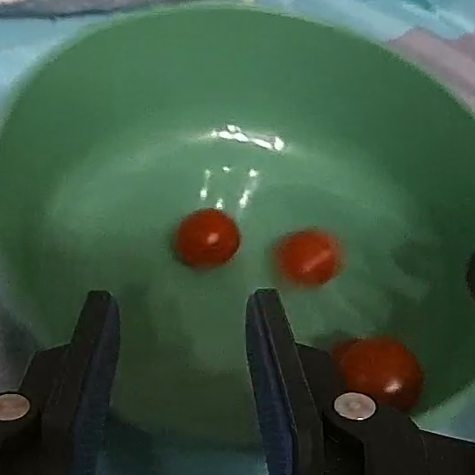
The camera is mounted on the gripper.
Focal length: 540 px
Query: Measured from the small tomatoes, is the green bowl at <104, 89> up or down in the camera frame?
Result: Up
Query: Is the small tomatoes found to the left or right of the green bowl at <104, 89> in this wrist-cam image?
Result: Right
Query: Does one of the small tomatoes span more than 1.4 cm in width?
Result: Yes
